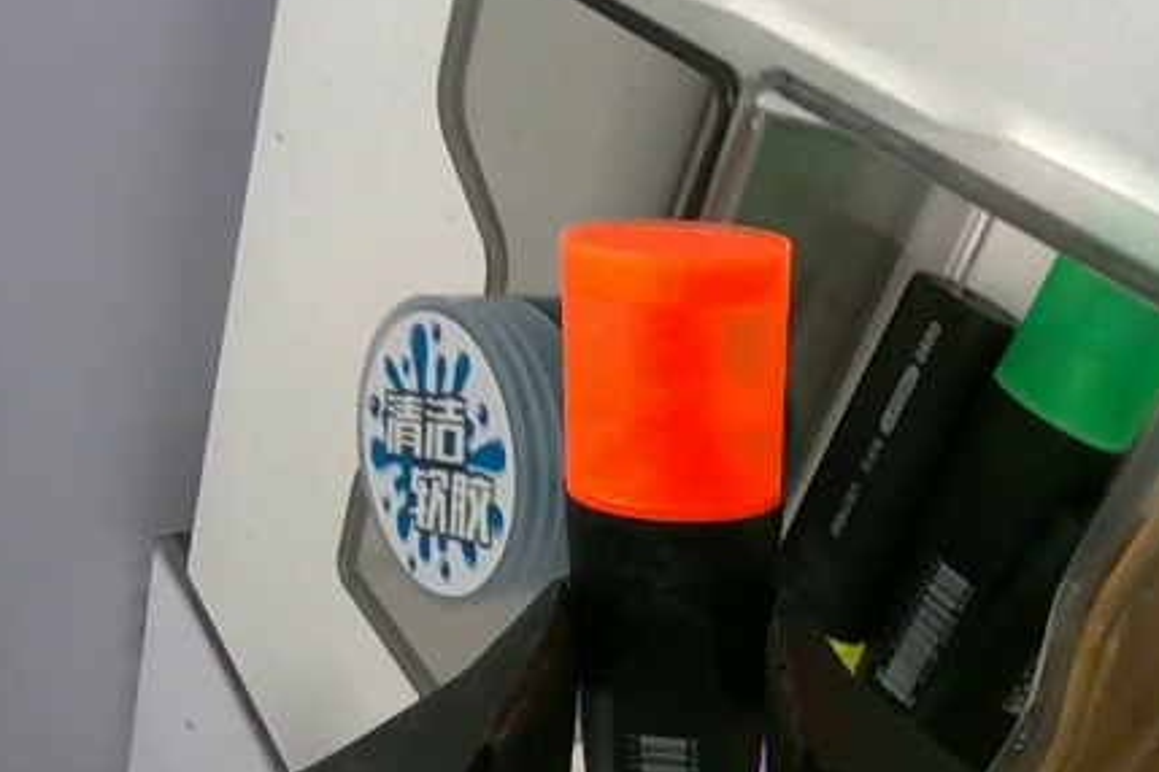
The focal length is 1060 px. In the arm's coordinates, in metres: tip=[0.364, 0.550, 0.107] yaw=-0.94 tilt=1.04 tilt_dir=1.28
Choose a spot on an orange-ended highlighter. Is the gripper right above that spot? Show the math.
Orange-ended highlighter: pixel (676, 306)
Spot straight below the gripper: (948, 551)
Gap right in the image: about 0.022 m, ignoring height (the point only appears left of the landing spot because of the viewpoint)
Gap up in the image: about 0.041 m
Image right, in the arm's axes = (cos(yaw), sin(yaw)) = (cos(-0.94), sin(-0.94)) = (0.590, -0.808)
Image up, in the arm's axes = (-sin(yaw), cos(yaw)) = (0.808, 0.590)
Move = gap right * image right + gap up * image up = 0.022 * (0.590, -0.808) + 0.041 * (0.808, 0.590) = (0.046, 0.006) m
Goal = tip + move = (0.364, 0.550) + (0.046, 0.006) = (0.410, 0.556) m
Length of the move = sqrt(0.046^2 + 0.006^2) = 0.046 m
Lined up (within 0.02 m)? 0.046 >= 0.02, so no
